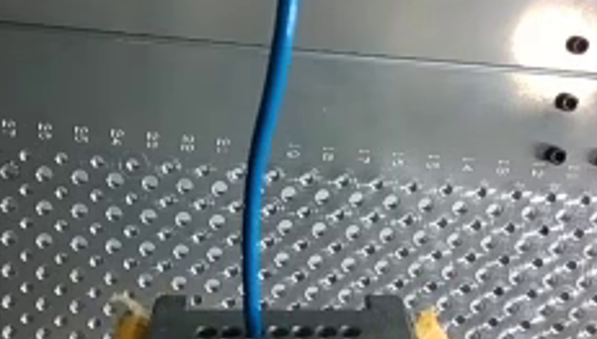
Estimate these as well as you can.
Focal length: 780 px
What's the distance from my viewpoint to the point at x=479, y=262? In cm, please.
46.3 cm
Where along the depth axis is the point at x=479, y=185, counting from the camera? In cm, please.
45.2 cm
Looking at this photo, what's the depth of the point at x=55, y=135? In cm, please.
43.5 cm
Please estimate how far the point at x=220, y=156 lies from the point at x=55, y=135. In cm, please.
9.3 cm
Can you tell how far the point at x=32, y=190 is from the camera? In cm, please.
44.3 cm
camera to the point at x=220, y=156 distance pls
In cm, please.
44.1 cm
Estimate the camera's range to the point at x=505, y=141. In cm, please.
44.7 cm
